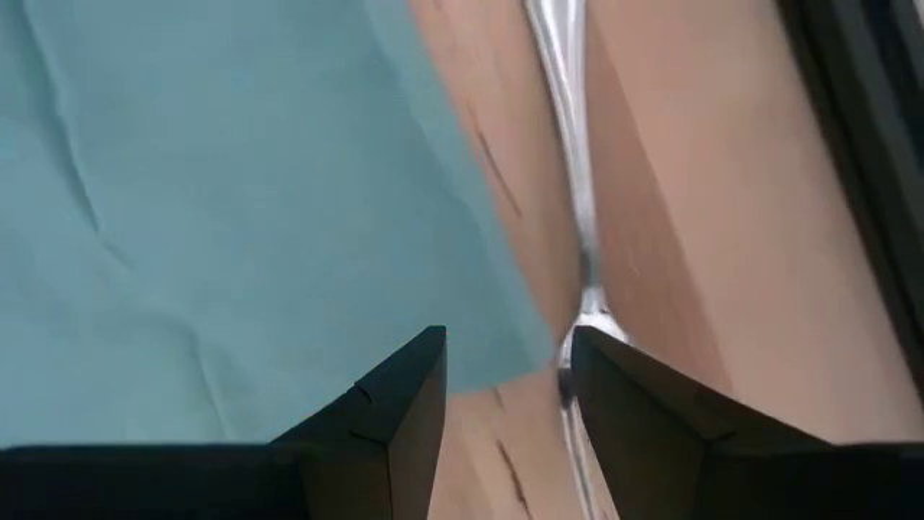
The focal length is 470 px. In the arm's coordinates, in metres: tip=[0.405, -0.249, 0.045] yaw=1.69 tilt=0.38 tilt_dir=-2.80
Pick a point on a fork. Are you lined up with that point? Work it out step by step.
Fork: pixel (591, 273)
Spot straight below the gripper: (508, 319)
Offset right in the picture ~ 0.027 m
Offset up in the picture ~ 0.015 m
Picture right, in the arm's axes = (cos(yaw), sin(yaw)) = (cos(1.69), sin(1.69)) = (-0.119, 0.993)
Picture up, in the arm's axes = (-sin(yaw), cos(yaw)) = (-0.993, -0.119)
Move = offset right * picture right + offset up * picture up = 0.027 * (-0.119, 0.993) + 0.015 * (-0.993, -0.119) = (-0.018, 0.025) m
Target = tip + move = (0.405, -0.249) + (-0.018, 0.025) = (0.387, -0.224) m
Distance to move = sqrt((-0.018)**2 + 0.025**2) = 0.031 m
Lined up (within 0.02 m)? 0.031 >= 0.02, so no
